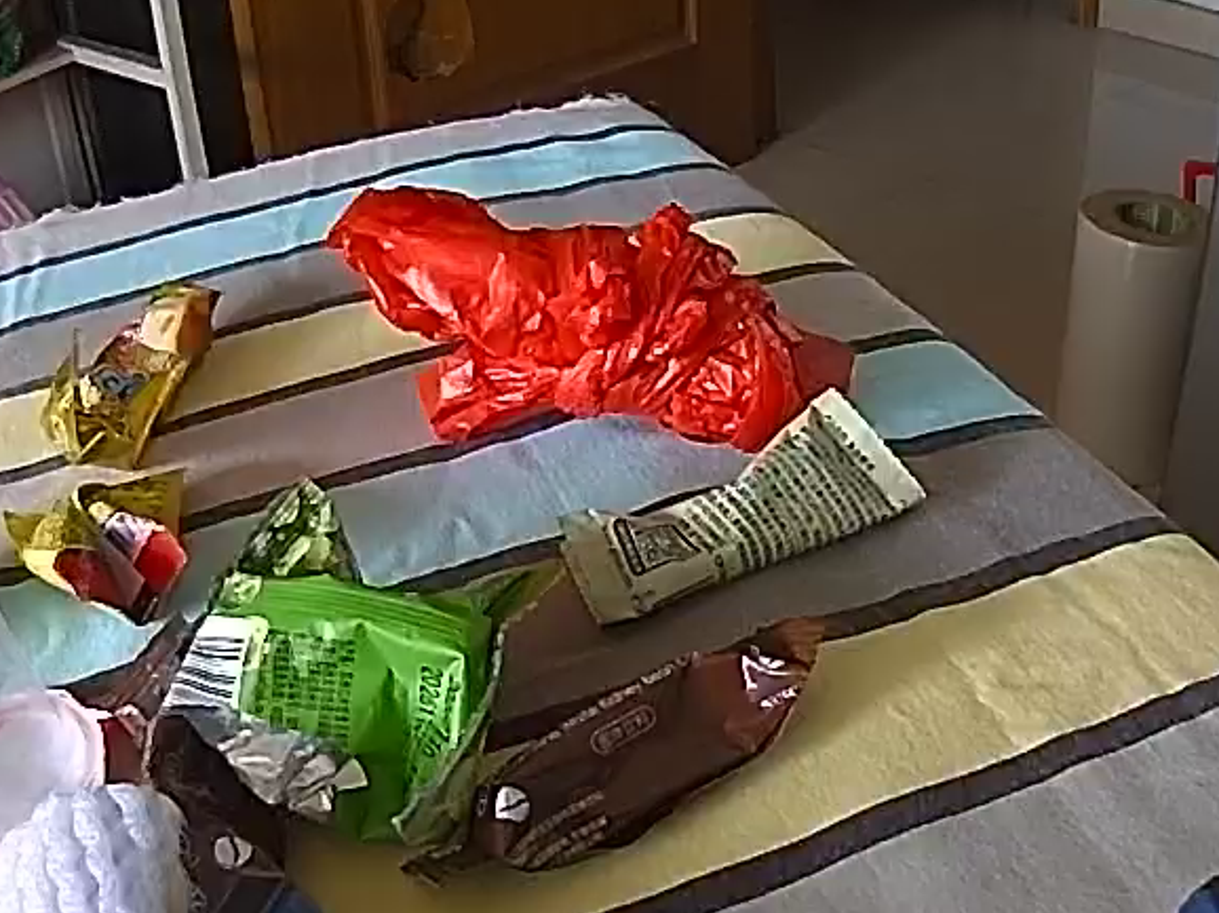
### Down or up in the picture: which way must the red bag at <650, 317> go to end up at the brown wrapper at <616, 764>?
down

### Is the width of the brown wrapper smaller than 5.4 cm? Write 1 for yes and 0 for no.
1

